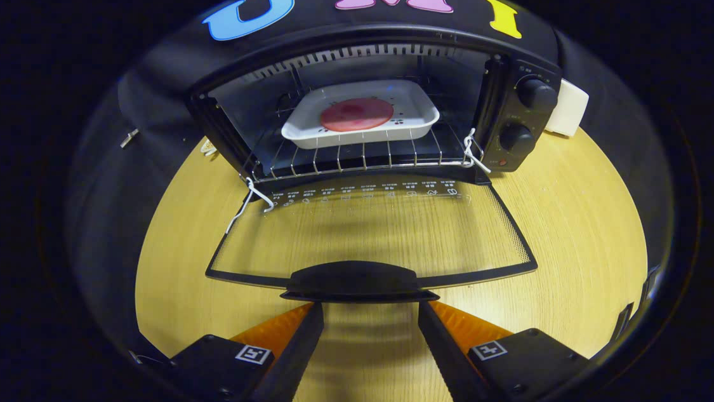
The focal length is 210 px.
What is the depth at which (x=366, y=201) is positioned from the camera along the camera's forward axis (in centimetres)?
23.0

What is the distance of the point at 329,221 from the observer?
0.22 metres

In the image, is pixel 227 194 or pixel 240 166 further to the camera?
pixel 227 194

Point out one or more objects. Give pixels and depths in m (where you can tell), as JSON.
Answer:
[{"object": "black toaster oven", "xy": [518, 119], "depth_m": 0.140}, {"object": "white tray", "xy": [416, 113], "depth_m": 0.195}, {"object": "wire rack", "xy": [353, 157]}, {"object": "round wooden table", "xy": [582, 237]}, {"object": "white box", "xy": [566, 106]}]

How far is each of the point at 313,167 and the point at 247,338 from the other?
177 mm

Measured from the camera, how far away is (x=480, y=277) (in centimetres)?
13.0

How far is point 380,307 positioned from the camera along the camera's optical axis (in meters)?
0.16

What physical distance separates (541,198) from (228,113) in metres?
0.38

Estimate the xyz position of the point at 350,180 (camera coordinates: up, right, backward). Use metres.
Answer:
(0.029, -0.008, -0.247)

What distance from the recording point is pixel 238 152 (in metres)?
0.20

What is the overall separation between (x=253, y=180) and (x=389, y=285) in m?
0.19

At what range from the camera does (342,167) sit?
199 millimetres

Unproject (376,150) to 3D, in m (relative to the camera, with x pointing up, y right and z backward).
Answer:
(0.055, 0.018, -0.193)

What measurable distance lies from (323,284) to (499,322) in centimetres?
16.6

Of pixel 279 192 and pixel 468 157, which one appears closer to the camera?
pixel 468 157

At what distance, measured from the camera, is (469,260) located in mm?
169

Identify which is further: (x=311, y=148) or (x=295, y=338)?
(x=311, y=148)

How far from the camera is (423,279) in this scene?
5.59 inches
